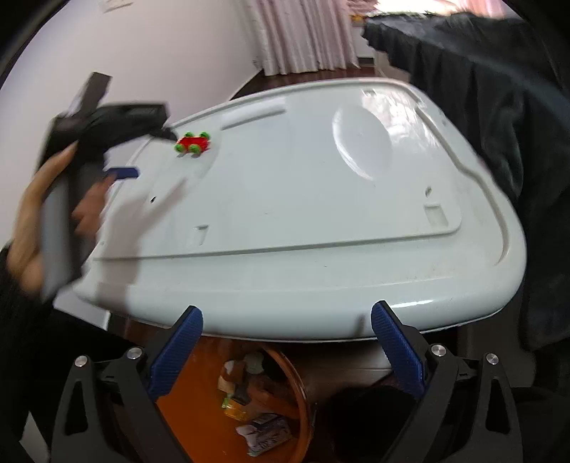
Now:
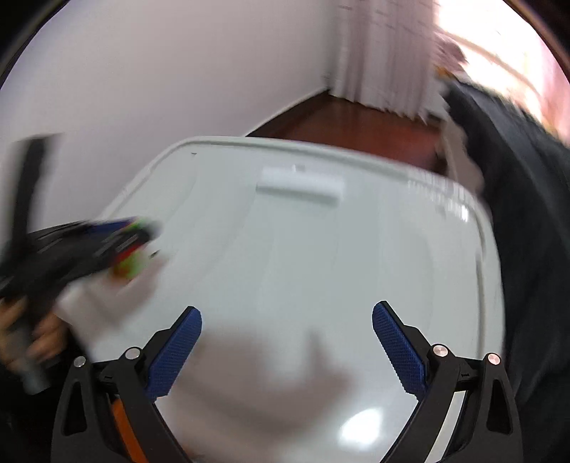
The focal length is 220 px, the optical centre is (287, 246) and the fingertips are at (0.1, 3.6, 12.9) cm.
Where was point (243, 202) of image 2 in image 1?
[214, 141]
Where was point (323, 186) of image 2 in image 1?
[269, 106]
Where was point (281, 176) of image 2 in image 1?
[236, 113]
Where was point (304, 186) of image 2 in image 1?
[255, 112]
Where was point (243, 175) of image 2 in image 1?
[208, 127]
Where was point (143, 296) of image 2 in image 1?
[149, 227]
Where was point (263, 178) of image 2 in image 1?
[223, 120]
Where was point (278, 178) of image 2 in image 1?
[234, 115]
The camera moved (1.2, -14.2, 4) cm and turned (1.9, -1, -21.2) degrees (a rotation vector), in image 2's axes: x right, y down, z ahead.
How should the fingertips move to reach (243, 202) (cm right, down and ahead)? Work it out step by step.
In image 1: (214, 141)
Lens distortion: too large to triangulate
Depth by eye ≈ 29.6 cm
Right of the camera ≈ -6.0 cm
Down from the camera ≈ -6.2 cm
Offset = (right, down, depth) − fingertips = (-6.0, -6.2, 29.6) − (0.1, 3.6, 12.9) = (-6.1, -9.8, 16.7) cm
If I closed now, would that point be between the fingertips? no
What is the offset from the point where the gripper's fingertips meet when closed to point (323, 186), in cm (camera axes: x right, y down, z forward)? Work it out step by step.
In image 1: (269, 106)
Lens distortion: too large to triangulate
Depth by eye ≈ 28.1 cm
Right of the camera ≈ 4.8 cm
Down from the camera ≈ -8.0 cm
Offset = (right, down, depth) − fingertips = (4.8, -8.0, 28.1) − (0.1, 3.6, 12.9) = (4.7, -11.6, 15.2) cm
If I closed now, would that point be between the fingertips? no
